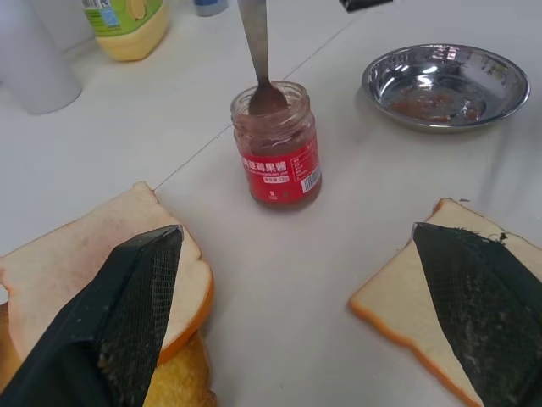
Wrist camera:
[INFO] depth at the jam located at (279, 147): 20.8 centimeters
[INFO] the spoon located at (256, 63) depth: 18.8 centimeters
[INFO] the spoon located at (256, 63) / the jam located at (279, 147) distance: 5.0 centimeters
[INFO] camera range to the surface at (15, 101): 46.2 centimeters
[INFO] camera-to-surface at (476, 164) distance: 26.3 centimeters
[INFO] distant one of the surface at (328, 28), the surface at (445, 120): the surface at (328, 28)
